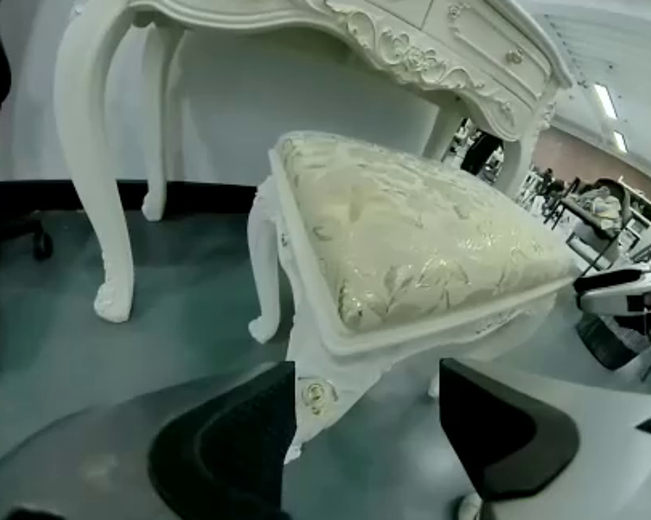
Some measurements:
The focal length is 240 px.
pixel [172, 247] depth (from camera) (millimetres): 642
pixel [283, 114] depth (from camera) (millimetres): 668
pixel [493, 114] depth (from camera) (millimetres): 373
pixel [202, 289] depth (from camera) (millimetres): 571
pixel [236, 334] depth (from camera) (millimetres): 506
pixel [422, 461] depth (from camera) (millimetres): 358
